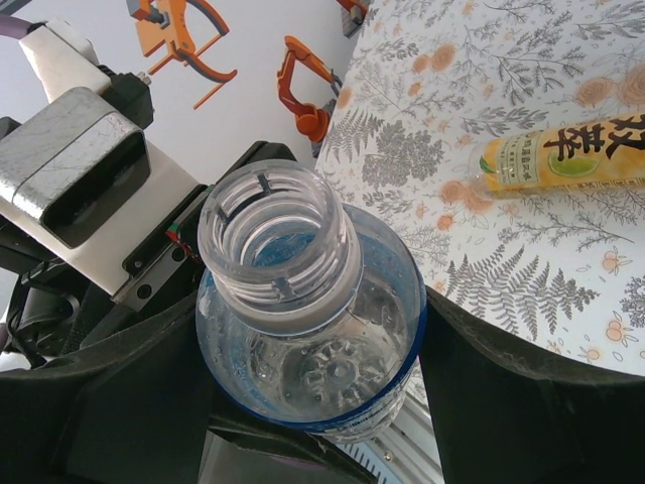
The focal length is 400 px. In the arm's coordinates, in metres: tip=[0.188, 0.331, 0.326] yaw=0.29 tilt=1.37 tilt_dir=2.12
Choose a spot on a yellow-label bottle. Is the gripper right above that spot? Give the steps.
Yellow-label bottle: at (597, 155)
Spot straight below the gripper: (620, 348)
Gap right in the image ≈ 0.037 m (measured parallel to the ground, though from here the point appears left of the landing spot)
Gap up in the image ≈ 0.142 m
Image right, in the arm's axes = (cos(yaw), sin(yaw)) = (cos(0.29), sin(0.29)) = (0.958, 0.286)
Image up, in the arm's axes = (-sin(yaw), cos(yaw)) = (-0.286, 0.958)
Move = gap right × image right + gap up × image up = 0.037 × (0.958, 0.286) + 0.142 × (-0.286, 0.958) = (-0.005, 0.147) m
Target = tip + move = (0.188, 0.331) + (-0.005, 0.147) = (0.183, 0.478) m
Length of the move = √((-0.005)² + 0.147²) = 0.147 m
Lined up (within 0.02 m)? 0.147 ≥ 0.02, so no
